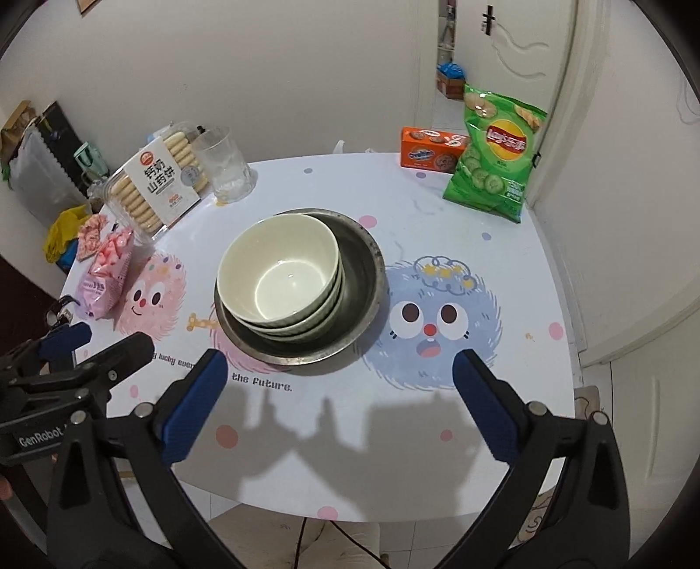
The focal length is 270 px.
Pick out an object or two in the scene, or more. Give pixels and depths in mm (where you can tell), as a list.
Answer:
- white door (525, 53)
- cartoon-printed round table (503, 245): 327 mm

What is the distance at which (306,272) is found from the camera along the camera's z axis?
27.7 centimetres

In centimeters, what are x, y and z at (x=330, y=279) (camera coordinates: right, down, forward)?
(-0.6, 0.4, 21.3)

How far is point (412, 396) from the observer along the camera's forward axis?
0.252 m

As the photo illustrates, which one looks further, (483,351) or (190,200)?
(190,200)

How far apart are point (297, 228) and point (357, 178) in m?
0.203

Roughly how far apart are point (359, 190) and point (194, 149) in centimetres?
27.5

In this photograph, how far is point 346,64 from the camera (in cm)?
72.3

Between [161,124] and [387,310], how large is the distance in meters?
1.266

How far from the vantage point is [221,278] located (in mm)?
231

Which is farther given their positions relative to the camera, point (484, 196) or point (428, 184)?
point (428, 184)

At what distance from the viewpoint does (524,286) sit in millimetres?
294

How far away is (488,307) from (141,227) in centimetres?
57.2

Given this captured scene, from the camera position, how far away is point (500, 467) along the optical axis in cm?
19.4

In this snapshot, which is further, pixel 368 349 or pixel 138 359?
pixel 368 349

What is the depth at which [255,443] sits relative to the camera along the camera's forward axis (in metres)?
0.240

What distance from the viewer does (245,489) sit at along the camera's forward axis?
0.211 m

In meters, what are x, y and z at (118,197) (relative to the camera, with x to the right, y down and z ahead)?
(-0.381, -0.134, 0.335)
